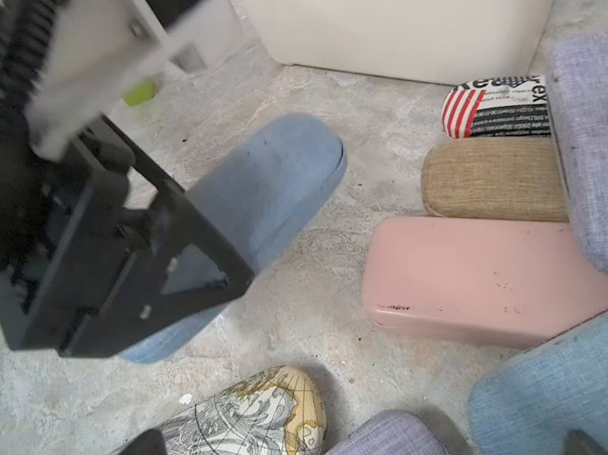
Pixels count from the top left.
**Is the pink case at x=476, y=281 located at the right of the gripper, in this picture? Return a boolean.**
True

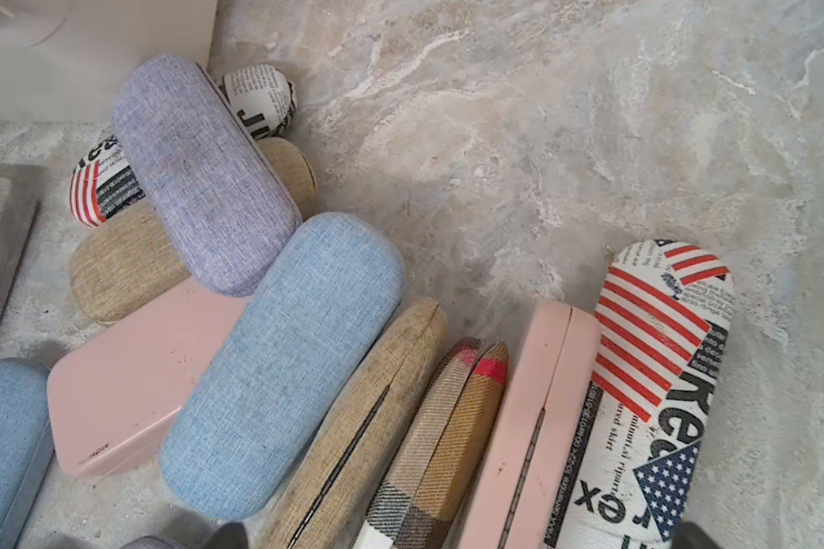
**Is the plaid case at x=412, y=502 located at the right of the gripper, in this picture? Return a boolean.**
False

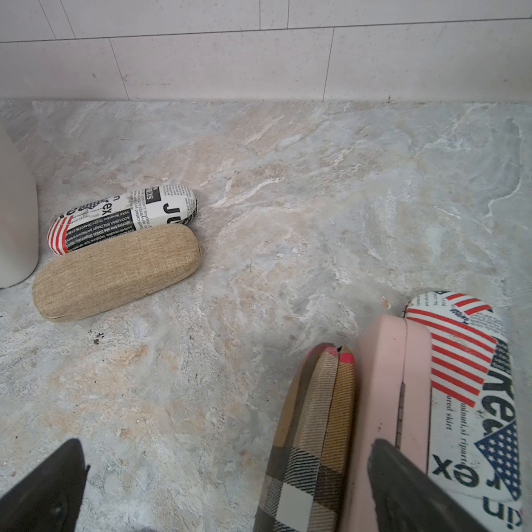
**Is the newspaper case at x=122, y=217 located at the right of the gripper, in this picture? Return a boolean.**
False

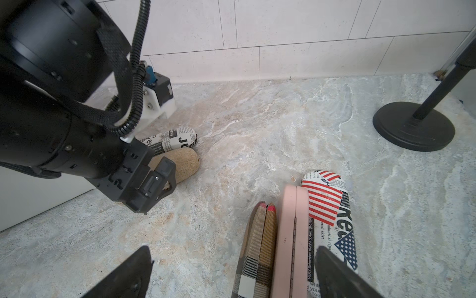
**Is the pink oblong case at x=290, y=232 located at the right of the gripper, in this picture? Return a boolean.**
True

